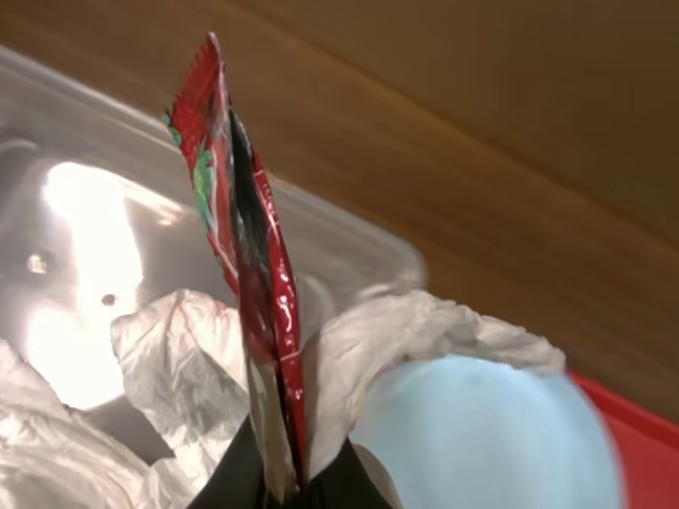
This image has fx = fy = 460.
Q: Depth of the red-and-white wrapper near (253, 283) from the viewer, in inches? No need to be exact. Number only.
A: 3
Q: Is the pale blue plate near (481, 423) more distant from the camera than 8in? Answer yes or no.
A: Yes.
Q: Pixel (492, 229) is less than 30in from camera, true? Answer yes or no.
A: Yes.
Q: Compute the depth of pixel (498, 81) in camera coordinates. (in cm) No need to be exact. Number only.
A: 32
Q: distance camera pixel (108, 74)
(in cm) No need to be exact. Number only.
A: 34
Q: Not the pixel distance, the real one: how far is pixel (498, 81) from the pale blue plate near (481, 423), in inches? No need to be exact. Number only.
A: 9
